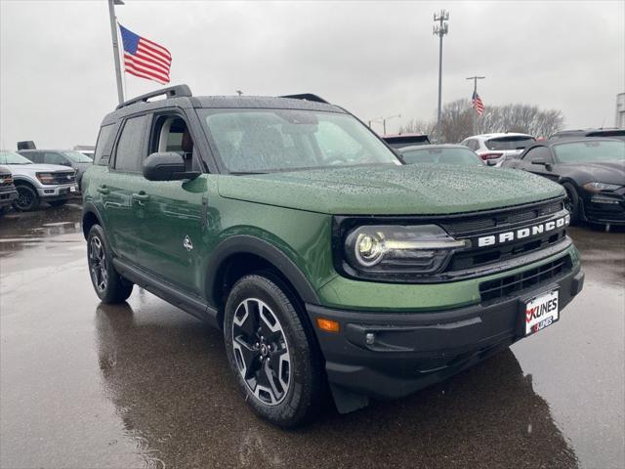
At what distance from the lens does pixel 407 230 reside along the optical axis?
2105 millimetres

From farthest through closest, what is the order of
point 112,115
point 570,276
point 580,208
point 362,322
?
point 580,208
point 112,115
point 570,276
point 362,322

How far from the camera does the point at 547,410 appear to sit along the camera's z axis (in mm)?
2705

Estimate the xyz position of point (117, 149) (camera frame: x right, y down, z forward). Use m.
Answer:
(-1.80, -0.79, 4.45)

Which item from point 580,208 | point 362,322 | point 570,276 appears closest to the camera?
point 362,322

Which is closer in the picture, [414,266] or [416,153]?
[414,266]

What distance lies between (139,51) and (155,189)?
1082 centimetres

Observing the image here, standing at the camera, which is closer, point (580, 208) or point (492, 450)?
point (492, 450)

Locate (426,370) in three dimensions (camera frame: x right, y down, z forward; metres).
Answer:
(0.50, 0.60, 2.12)

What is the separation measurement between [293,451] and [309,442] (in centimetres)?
11

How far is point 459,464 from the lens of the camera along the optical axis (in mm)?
2287

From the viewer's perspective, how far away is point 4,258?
766cm

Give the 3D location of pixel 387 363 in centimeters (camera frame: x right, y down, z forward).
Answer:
(32, 56, 207)

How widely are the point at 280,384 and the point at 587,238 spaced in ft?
21.2

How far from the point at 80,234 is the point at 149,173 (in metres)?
7.94

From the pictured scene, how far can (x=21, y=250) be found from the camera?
8289 millimetres

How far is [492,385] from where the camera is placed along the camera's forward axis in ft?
9.86

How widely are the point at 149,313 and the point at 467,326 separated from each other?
11.4 ft

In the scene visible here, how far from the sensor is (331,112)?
4.00m

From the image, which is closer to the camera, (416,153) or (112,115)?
(112,115)

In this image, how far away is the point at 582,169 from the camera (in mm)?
7797

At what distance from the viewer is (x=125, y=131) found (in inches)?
171

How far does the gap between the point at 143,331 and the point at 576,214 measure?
6951 millimetres
